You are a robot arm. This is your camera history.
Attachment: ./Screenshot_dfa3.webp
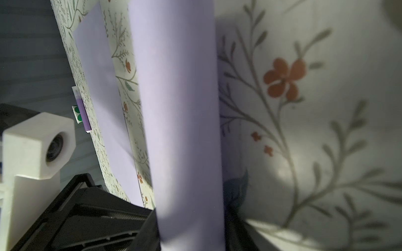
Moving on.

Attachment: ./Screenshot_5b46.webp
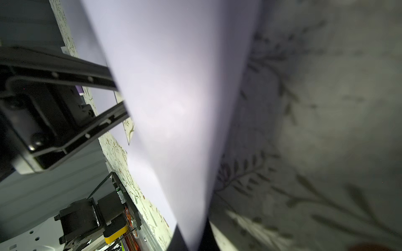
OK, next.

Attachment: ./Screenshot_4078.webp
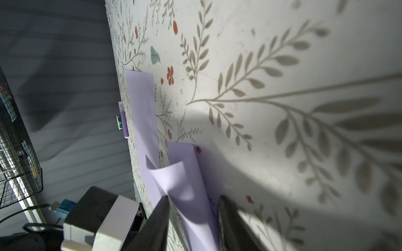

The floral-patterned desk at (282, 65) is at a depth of 5.1 cm.
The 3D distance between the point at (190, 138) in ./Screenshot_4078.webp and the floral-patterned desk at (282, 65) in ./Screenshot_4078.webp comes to 8.3 cm.
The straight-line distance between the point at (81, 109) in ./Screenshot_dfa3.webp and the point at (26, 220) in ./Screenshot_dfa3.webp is 44.0 cm.
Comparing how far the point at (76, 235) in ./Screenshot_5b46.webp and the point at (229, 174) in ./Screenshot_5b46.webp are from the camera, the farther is the point at (76, 235) in ./Screenshot_5b46.webp.
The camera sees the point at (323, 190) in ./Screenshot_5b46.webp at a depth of 4.2 cm.
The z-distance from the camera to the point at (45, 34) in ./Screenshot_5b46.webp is 45.8 cm.
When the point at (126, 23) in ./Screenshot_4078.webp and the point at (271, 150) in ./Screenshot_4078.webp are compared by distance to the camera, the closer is the point at (271, 150) in ./Screenshot_4078.webp.
